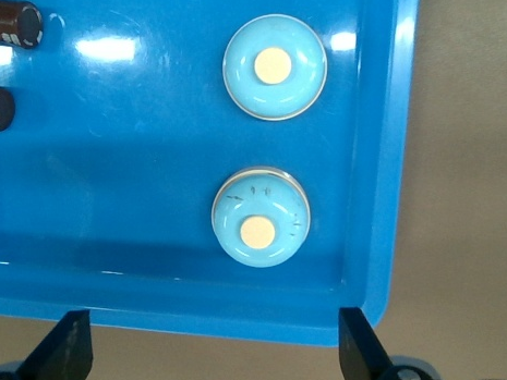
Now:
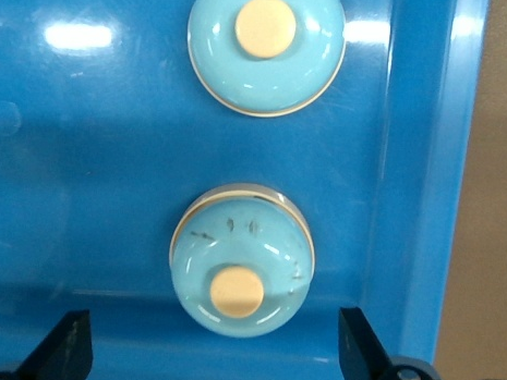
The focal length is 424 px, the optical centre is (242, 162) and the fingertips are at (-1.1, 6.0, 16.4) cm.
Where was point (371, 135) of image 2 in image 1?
[346, 131]
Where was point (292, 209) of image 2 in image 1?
[293, 181]
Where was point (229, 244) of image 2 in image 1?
[252, 203]
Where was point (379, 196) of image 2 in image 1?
[353, 172]
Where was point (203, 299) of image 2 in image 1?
[235, 238]
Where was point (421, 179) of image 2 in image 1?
[377, 158]
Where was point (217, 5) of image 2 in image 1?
[242, 50]
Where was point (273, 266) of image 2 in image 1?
[280, 216]
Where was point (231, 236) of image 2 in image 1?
[253, 198]
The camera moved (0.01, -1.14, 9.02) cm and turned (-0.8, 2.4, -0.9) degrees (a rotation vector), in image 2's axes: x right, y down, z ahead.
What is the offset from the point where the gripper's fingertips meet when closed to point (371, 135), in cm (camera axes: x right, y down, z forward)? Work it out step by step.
Match in image 1: (346, 131)
Lens distortion: small
With the camera's turn undone = (346, 131) rotated by (0.8, -2.4, 0.9) degrees = (328, 127)
Shift in x = 328 - 371 = -43 px
Pixels from centre = 328 - 242 = 86 px
Depth = (focal length · move right - pixels from centre · move ahead) / shift = (424 · 0.01 - 86 · 9.02) / (-43) = (4.24 - 775.72) / (-43) = -771.48 / (-43) = 17.9 cm
Right of the camera = (x - centre x) · depth / focal length = (371 - 242) · 17.9 / 424 = 5.4 cm
Down from the camera = (y - centre y) · depth / focal length = (135 - 162) · 17.9 / 424 = -1.1 cm
From the fingertips = (right, down, depth) - fingertips = (5.4, -1.1, 17.9) - (-1.1, 6.0, 16.4) = (6.5, -7.1, 1.5) cm
Is that point where the fingertips would close? no
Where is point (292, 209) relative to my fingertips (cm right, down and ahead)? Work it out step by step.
Match in image 1: (293, 181)
Lens distortion: small
With the camera's turn undone = (293, 181) rotated by (0.8, -2.4, 0.9) degrees = (275, 176)
Shift in y = 176 - 209 = -33 px
Pixels from centre = 176 - 162 = 14 px
Depth = (focal length · move down - pixels from centre · move ahead) / shift = (424 · (-1.14) - 14 · 9.02) / (-33) = (-483.36 - 126.28) / (-33) = -609.64 / (-33) = 18.5 cm
Right of the camera = (x - centre x) · depth / focal length = (292 - 242) · 18.5 / 424 = 2.2 cm
Down from the camera = (y - centre y) · depth / focal length = (209 - 162) · 18.5 / 424 = 2.1 cm
From the fingertips = (right, down, depth) - fingertips = (2.2, 2.1, 18.5) - (-1.1, 6.0, 16.4) = (3.3, -3.9, 2.1) cm
Is that point where the fingertips would close? no
